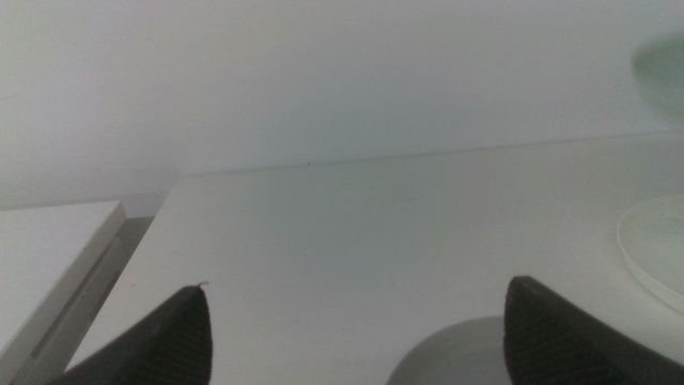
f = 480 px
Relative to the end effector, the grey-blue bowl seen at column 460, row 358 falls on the right.
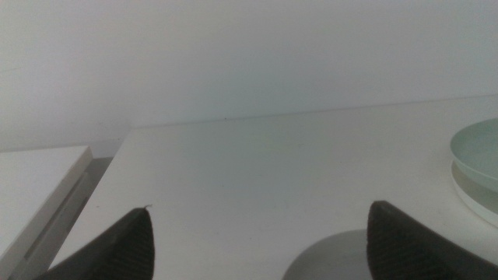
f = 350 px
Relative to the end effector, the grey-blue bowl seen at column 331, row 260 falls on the right.
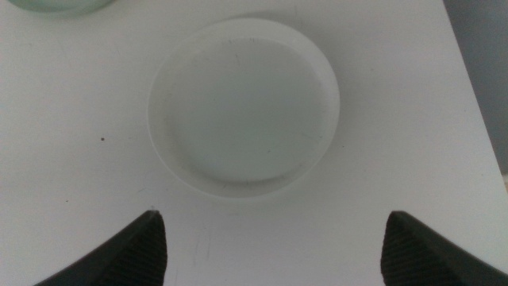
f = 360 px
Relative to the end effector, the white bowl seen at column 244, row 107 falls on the left.
